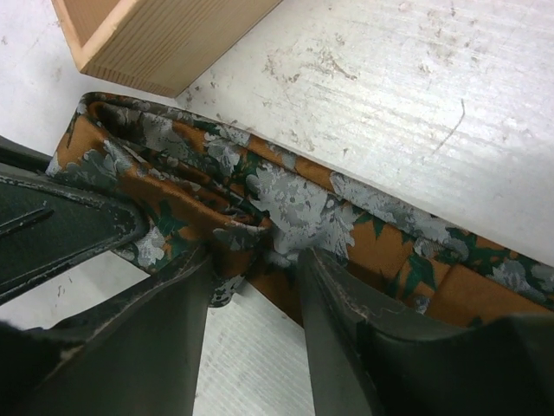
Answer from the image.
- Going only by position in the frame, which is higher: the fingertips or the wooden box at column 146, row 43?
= The wooden box at column 146, row 43.
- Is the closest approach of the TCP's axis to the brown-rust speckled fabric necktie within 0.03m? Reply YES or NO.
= YES.
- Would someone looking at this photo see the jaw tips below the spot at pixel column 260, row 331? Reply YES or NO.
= NO.
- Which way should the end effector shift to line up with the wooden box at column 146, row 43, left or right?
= left
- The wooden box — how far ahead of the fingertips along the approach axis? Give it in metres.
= 0.063
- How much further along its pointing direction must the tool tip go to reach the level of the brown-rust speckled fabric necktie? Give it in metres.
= 0.026
